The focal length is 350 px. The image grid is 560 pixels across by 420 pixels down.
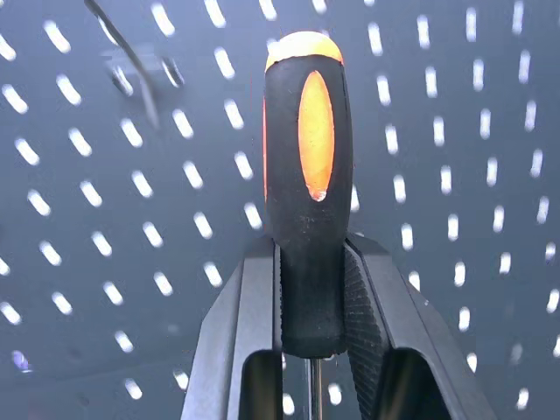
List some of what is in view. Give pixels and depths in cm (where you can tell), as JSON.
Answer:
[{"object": "metal hook", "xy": [134, 59]}, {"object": "slim screwdriver", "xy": [308, 131], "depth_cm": 8.0}]

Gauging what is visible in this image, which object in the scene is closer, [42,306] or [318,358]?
[318,358]

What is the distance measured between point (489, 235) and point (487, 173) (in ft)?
0.09

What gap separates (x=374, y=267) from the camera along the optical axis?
7.5 cm

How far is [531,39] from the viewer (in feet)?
0.45

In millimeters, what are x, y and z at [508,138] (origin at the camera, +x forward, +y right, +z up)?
(140, 94, 30)

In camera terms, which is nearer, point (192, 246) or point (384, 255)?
point (384, 255)

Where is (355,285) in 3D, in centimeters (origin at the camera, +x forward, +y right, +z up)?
(7.6, 1.7, -1.7)

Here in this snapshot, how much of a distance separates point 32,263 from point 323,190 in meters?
0.12

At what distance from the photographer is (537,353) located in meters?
0.15

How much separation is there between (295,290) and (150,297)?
3.13 inches

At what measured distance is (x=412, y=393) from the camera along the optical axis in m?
0.06

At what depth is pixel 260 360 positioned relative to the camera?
60 mm

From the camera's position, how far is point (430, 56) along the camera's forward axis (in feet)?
0.45

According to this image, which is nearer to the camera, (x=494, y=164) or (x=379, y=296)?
(x=379, y=296)

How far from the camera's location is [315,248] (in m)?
0.08

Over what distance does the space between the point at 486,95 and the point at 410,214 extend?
5.7 cm

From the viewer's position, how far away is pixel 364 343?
71mm
